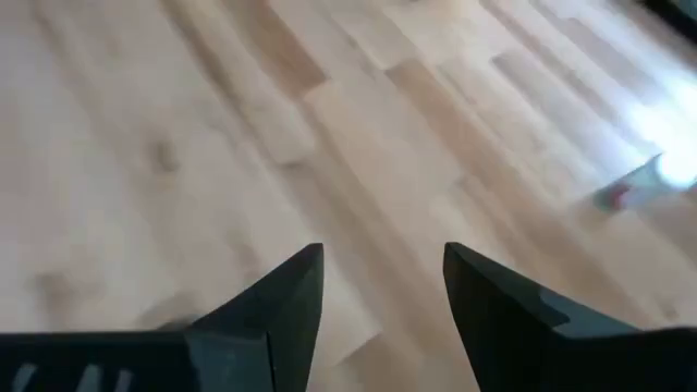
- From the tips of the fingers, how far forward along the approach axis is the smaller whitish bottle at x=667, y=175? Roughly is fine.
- 15 cm
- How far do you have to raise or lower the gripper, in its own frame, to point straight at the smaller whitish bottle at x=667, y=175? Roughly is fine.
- down 2 cm
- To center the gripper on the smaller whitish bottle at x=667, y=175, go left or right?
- right
